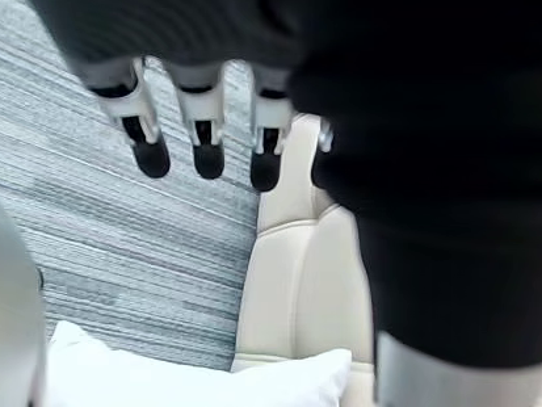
1. Let me know the depth of the spot at 4,340. Report lengths in millimetres. Roughly is fine.
115 mm.
2. Need the closer of the spot at 453,339 and the spot at 57,261 to the camera.
The spot at 453,339.
3. How far is the spot at 49,163 from where the picture was taken? Report lengths in millimetres. Roughly is fine.
502 mm.
4. The spot at 116,357 nearer to the lens than the spot at 277,78? (Y/N)
N.
5. How far does the spot at 63,348 lie from the point of view of this shot? Report lengths in millimetres. Roughly is fine.
432 mm.
